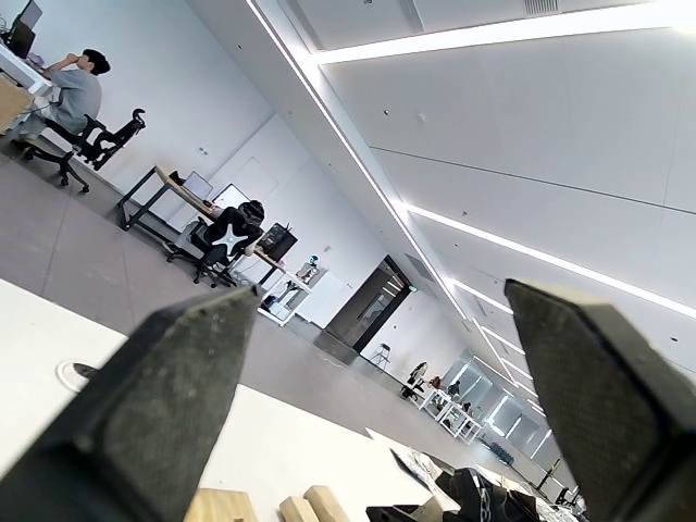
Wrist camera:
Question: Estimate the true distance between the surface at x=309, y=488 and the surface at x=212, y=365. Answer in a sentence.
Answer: From the surface at x=309, y=488 to the surface at x=212, y=365 it is 45.4 cm.

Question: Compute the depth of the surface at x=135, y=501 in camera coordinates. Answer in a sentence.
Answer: Measured from the camera, the surface at x=135, y=501 is 5.0 cm away.

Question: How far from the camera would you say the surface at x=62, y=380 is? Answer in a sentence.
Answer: Seen from the camera, the surface at x=62, y=380 lies at a depth of 32.3 cm.

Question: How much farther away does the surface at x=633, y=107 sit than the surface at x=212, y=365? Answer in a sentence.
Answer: In this image, the surface at x=633, y=107 is behind the surface at x=212, y=365 by roughly 158.7 cm.

